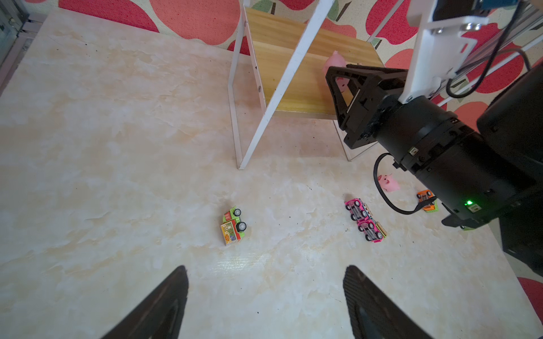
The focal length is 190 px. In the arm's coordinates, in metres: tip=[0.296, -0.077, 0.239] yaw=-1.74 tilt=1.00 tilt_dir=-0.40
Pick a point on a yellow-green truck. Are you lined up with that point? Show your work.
Yellow-green truck: pixel (234, 225)
Going straight down, the gripper lands at: (217, 274)
Gap right in the image ≈ 0.015 m
Gap up in the image ≈ 0.062 m
Image right, in the arm's axes = (cos(yaw), sin(yaw)) = (cos(-1.74), sin(-1.74)) = (-0.168, -0.986)
Image up, in the arm's axes = (-sin(yaw), cos(yaw)) = (0.986, -0.168)
Move = gap right × image right + gap up × image up = 0.015 × (-0.168, -0.986) + 0.062 × (0.986, -0.168) = (0.059, -0.025) m
Goal = tip + move = (0.296, -0.077) + (0.059, -0.025) = (0.355, -0.102) m
Distance to move = √(0.059² + (-0.025)²) = 0.064 m
Lined up (within 0.02 m)? 0.064 ≥ 0.02, so no
